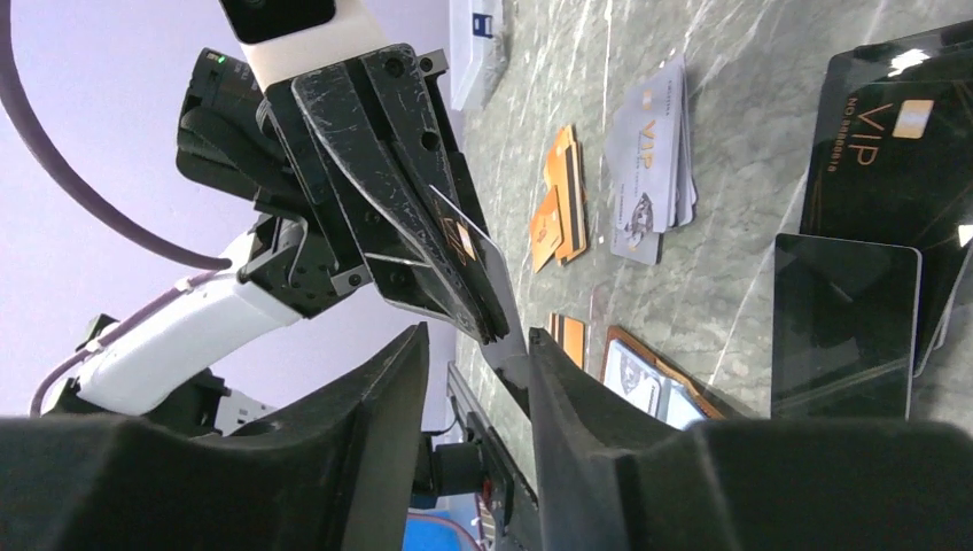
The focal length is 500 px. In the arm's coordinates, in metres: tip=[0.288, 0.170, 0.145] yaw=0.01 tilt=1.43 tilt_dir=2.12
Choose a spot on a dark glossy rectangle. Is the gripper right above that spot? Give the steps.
Dark glossy rectangle: at (846, 281)
Spot straight below the gripper: (815, 337)
Error right in the picture: about 0.017 m
Error up in the picture: about 0.019 m
Picture right, in the arm's axes = (cos(yaw), sin(yaw)) = (cos(0.01), sin(0.01)) = (1.000, 0.010)
Picture up, in the arm's axes = (-sin(yaw), cos(yaw)) = (-0.010, 1.000)
Move = error right * picture right + error up * picture up = 0.017 * (1.000, 0.010) + 0.019 * (-0.010, 1.000) = (0.017, 0.019) m
New position = tip + move = (0.288, 0.170) + (0.017, 0.019) = (0.305, 0.189) m
Length of the move = sqrt(0.017^2 + 0.019^2) = 0.025 m
Lined up (within 0.02 m)? 0.025 >= 0.02, so no
